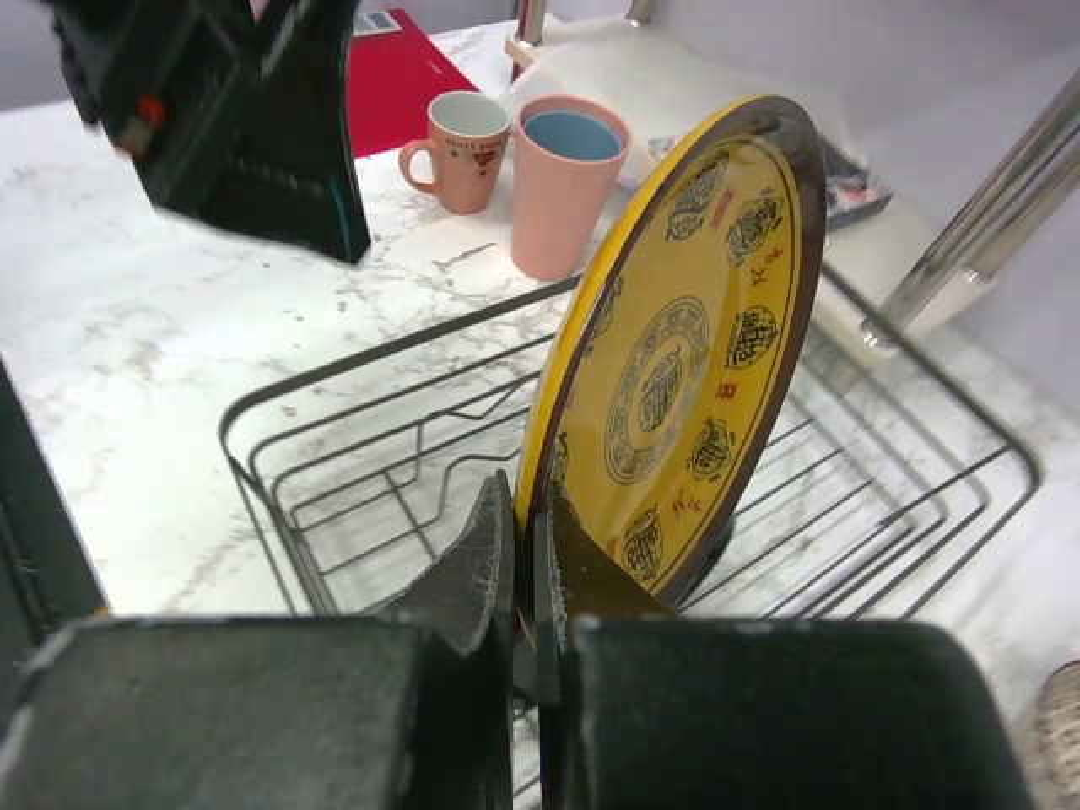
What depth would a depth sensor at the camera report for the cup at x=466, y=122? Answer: Estimated at 554 mm.
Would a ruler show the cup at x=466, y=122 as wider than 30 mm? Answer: Yes
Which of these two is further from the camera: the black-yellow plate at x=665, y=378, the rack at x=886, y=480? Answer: The rack is farther.
